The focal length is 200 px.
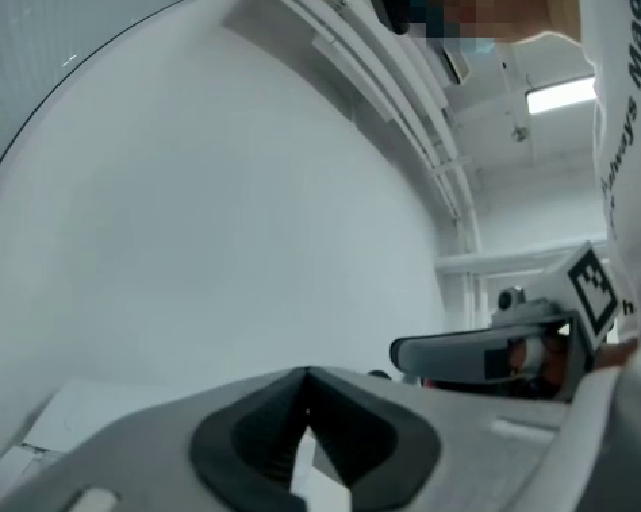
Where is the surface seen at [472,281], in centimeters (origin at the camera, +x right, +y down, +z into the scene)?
(226.4, 35.1, 270.3)

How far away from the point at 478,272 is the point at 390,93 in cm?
252.6

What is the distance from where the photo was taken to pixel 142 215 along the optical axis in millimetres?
516

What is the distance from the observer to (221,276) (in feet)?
2.265

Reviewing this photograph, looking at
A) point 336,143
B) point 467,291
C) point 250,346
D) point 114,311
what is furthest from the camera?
point 467,291

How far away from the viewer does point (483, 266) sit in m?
2.399

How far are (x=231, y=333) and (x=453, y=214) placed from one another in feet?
11.310

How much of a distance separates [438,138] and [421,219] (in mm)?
1026

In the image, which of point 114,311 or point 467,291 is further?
point 467,291

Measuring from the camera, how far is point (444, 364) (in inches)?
4.50

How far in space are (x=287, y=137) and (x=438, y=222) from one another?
3.078m

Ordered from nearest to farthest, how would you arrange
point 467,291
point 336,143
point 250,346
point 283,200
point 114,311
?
point 114,311, point 250,346, point 283,200, point 336,143, point 467,291

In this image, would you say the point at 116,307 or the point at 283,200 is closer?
the point at 116,307

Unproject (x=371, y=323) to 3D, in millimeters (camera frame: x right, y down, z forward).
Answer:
(357, 464, 1362)

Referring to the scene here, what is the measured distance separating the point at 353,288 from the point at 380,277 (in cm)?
38.2

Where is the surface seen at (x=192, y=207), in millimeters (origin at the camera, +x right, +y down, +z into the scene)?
(-461, -185, 651)

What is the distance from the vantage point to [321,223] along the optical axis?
115.5 centimetres

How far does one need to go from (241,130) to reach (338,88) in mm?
1498

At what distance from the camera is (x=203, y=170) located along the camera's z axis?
0.702m

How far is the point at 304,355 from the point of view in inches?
35.91

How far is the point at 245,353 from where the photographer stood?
701 mm

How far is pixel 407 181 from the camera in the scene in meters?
2.509
